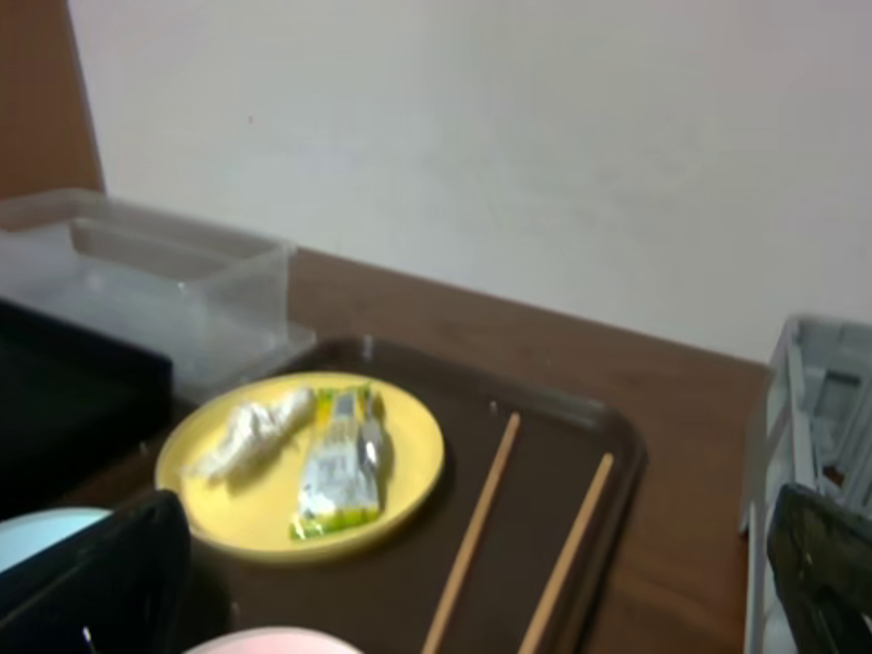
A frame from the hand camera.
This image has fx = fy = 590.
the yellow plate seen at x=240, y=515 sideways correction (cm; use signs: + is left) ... +14
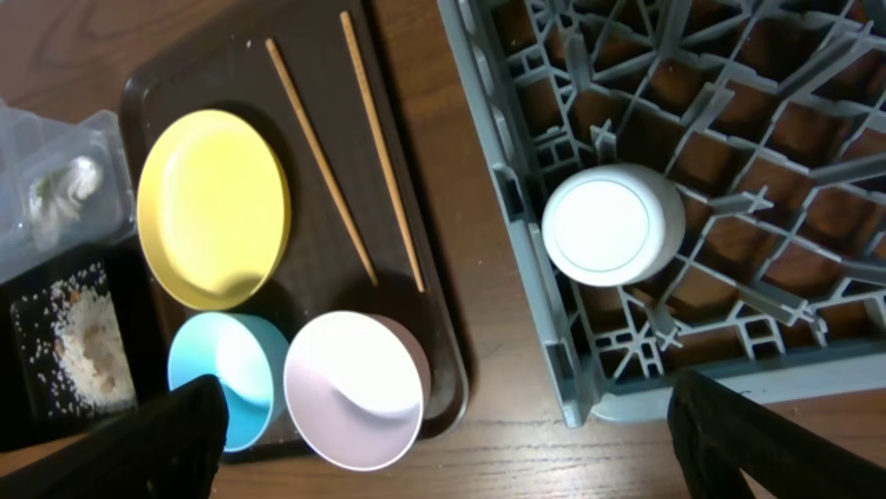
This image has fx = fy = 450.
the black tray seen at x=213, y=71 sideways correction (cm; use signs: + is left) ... +22
